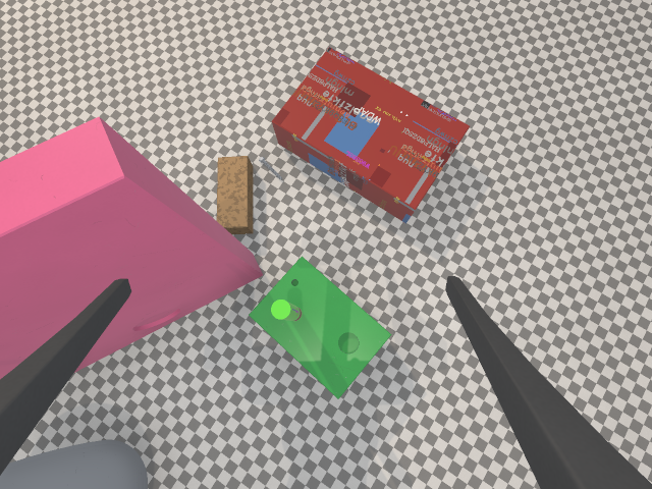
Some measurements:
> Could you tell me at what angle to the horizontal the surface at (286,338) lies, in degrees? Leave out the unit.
0
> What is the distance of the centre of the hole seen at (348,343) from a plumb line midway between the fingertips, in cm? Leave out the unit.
3.2
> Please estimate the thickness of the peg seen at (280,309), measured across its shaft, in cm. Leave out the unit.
1.0
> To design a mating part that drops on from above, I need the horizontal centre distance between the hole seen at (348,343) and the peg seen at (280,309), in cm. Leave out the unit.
4.0
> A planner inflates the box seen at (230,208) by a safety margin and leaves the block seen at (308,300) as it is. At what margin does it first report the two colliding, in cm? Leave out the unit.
5.2
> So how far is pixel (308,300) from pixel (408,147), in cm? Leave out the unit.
13.7
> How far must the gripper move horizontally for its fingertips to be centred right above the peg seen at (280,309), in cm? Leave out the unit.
1.4
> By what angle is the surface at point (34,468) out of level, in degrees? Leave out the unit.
87
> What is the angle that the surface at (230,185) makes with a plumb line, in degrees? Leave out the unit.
90
